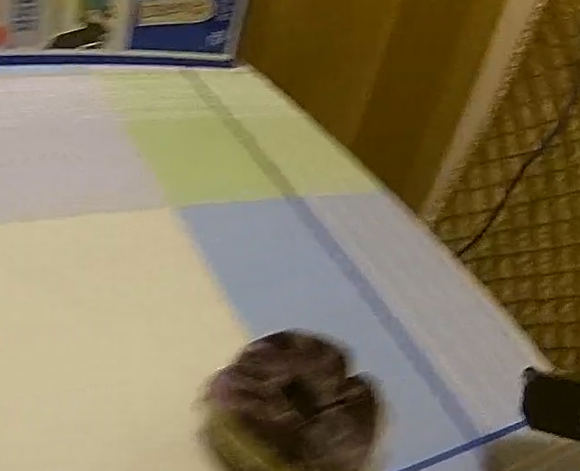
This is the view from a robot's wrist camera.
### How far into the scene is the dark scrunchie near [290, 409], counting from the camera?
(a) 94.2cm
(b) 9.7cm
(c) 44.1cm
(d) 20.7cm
d

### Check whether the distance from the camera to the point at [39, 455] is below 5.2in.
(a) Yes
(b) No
b

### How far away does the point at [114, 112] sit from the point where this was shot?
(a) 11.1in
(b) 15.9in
b

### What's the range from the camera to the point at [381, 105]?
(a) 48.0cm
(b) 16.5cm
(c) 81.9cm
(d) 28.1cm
c

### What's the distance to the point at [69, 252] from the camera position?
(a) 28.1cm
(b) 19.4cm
a

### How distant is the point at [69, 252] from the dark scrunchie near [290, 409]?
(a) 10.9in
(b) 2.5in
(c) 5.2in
c

